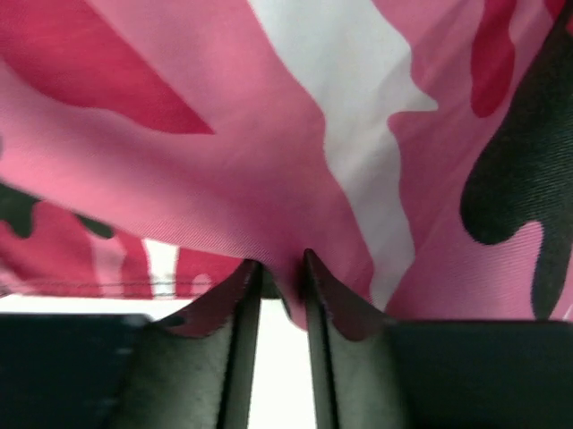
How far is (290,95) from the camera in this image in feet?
0.429

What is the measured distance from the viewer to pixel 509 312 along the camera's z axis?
0.082 meters

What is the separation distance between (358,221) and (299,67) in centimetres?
6.7

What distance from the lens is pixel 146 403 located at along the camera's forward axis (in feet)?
0.137

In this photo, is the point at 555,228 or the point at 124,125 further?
the point at 124,125

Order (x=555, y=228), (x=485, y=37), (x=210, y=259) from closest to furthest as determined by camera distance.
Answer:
(x=555, y=228)
(x=485, y=37)
(x=210, y=259)

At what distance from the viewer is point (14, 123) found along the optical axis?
0.117 m

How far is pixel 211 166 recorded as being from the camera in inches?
5.45

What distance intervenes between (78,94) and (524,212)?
14.5 cm

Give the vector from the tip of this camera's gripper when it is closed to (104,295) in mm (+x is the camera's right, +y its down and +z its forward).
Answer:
(-93, 25, 33)

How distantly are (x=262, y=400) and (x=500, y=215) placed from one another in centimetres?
17.3

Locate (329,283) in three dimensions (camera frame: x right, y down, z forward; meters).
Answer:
(0.012, 0.020, 0.103)

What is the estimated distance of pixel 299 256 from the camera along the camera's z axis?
0.148 meters

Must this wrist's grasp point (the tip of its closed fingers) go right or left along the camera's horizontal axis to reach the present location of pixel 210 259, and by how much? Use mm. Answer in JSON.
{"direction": "left", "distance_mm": 34}

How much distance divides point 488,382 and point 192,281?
159mm

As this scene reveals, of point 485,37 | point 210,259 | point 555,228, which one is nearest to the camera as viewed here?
point 555,228

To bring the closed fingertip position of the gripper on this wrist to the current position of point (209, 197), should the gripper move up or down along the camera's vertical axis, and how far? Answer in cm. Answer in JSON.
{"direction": "up", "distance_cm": 2.5}

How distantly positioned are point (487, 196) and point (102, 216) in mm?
131

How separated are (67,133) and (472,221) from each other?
13.2cm

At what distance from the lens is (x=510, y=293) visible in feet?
0.269

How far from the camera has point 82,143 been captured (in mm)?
124

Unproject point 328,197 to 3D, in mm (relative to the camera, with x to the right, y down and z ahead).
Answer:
(17, -7, 147)

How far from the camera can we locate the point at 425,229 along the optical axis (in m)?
0.144

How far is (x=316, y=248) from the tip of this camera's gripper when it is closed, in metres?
0.016

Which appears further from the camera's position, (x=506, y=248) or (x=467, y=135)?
(x=467, y=135)

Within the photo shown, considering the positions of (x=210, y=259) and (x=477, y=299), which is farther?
(x=210, y=259)

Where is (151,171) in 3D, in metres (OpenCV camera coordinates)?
(-0.051, -0.016, 0.132)
